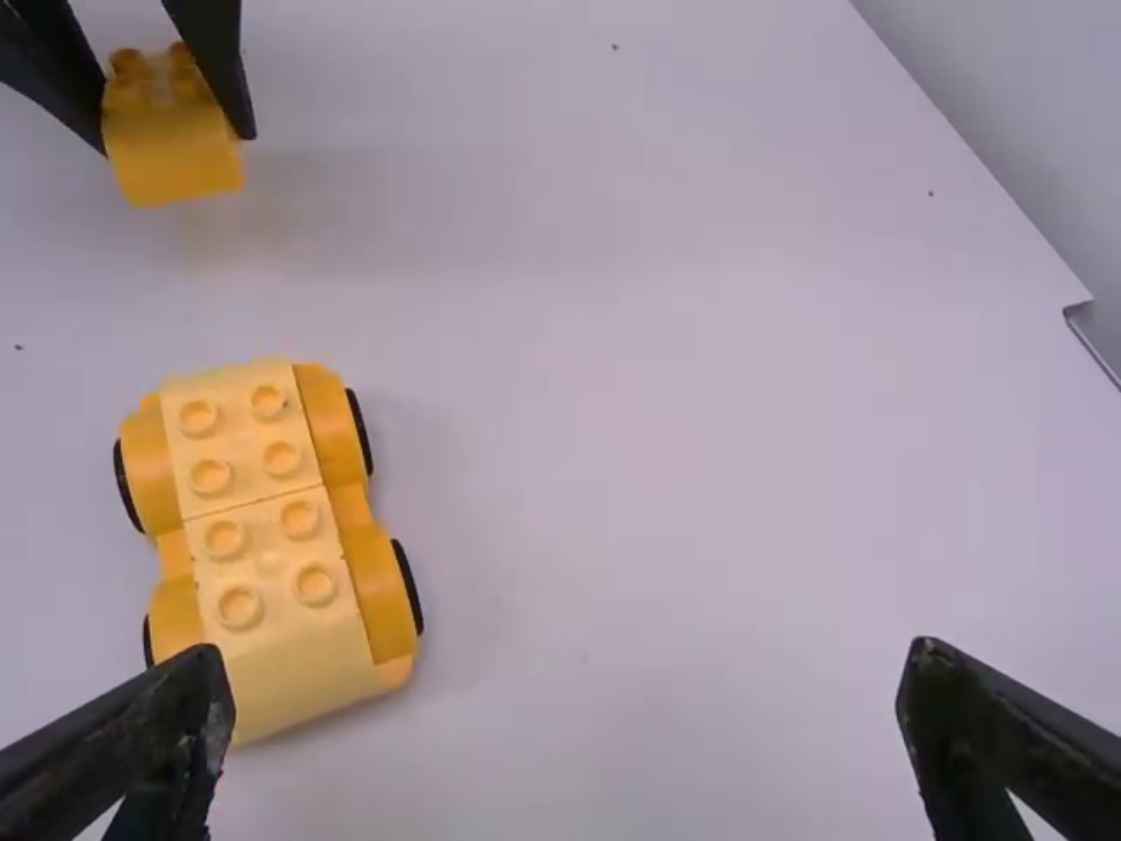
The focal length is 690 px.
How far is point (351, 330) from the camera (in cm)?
23.0
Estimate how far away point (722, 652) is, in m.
0.21
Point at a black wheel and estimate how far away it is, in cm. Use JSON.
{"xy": [398, 551], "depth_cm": 17.3}
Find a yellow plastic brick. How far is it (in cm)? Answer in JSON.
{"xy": [172, 149], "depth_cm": 19.3}
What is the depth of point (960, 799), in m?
0.08
